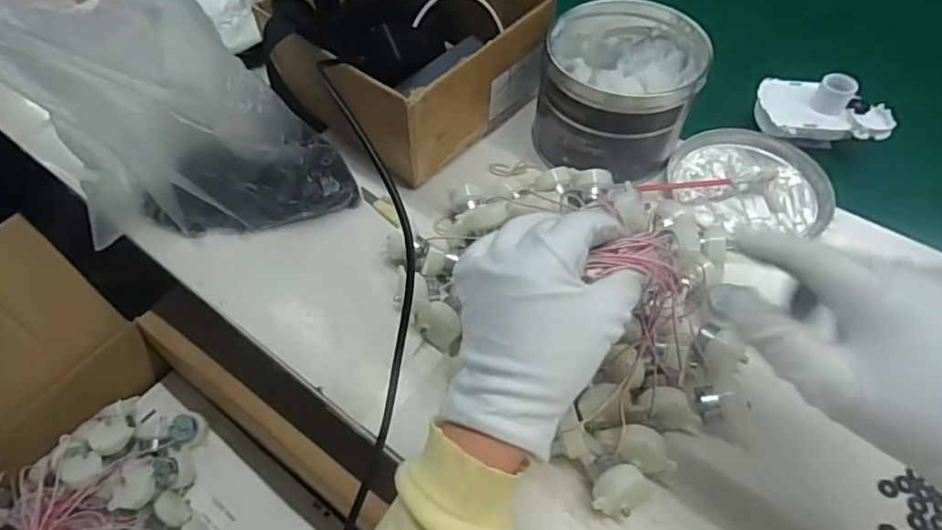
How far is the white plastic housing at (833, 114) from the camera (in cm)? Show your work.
Edges: (754, 120), (891, 109)
Actual size ~ 12.3 cm
Apparent size = sqrt((891 - 754)**2 + (120 - 109)**2) = 137 px
Focal length ~ 560 px
Distance from the camera = focal length * actual size / apparent size = 560 * 12.3 / 137 = 50.3 cm
